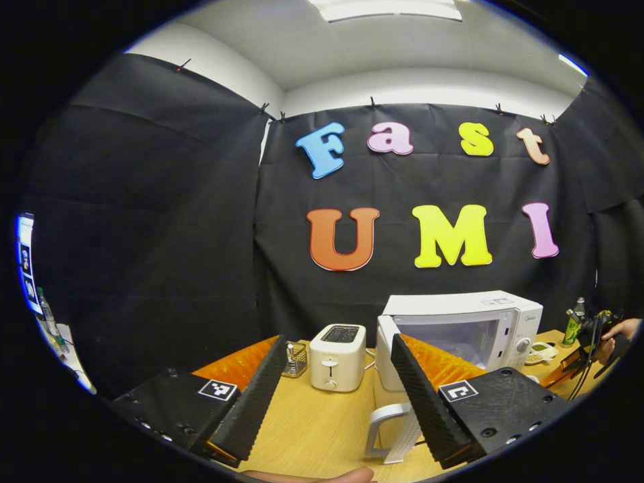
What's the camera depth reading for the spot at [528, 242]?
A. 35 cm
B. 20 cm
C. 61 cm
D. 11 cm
C.
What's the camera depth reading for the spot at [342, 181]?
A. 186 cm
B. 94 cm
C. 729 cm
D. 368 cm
B.
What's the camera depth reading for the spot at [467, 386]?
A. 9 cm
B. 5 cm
B.
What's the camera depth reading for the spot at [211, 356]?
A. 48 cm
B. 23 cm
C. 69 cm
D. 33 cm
C.
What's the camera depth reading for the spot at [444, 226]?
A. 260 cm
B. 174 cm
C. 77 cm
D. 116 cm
C.
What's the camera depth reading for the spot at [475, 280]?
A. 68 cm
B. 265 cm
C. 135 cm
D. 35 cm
A.
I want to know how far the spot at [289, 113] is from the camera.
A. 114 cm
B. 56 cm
A.
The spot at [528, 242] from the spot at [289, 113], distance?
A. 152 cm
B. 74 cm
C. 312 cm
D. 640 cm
A.
